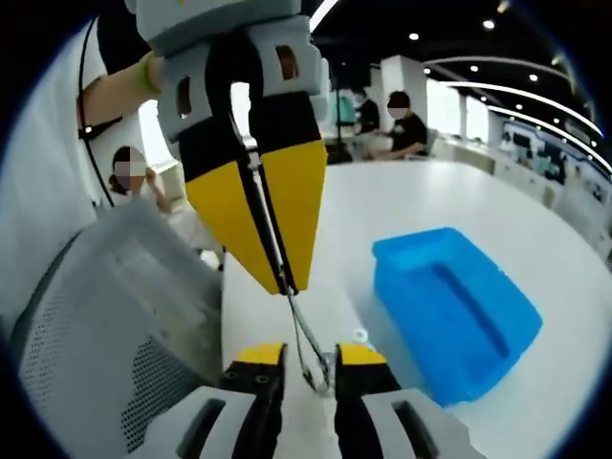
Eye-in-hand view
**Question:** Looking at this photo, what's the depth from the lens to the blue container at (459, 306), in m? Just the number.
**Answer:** 0.172

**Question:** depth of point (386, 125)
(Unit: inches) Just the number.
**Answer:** 142.8

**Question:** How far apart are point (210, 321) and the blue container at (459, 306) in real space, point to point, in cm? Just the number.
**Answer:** 28.5

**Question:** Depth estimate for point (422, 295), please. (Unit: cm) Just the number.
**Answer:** 19.6

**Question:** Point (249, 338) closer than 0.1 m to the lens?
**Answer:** no

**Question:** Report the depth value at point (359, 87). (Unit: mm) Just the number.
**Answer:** 1348

